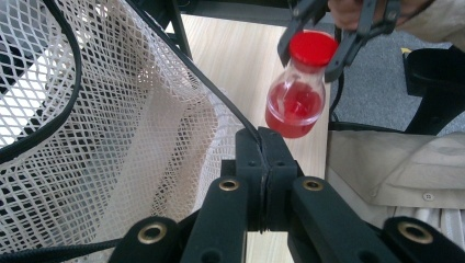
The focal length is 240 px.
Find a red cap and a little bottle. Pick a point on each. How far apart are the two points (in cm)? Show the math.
Red cap: at (314, 45), depth ~ 20.7 cm
Little bottle: at (296, 93), depth ~ 24.5 cm
Difference across the image ~ 3.7 cm
Depth difference = 24.5 - 20.7 = 3.8 cm
Straight-line distance = sqrt(difference across the image**2 + depth difference**2) = sqrt(3.7**2 + 3.8**2) = 5.3 cm
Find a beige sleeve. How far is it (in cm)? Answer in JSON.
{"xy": [437, 25], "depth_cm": 30.3}
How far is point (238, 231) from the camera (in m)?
0.05
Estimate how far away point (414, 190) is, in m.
0.38
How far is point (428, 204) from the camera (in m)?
0.37
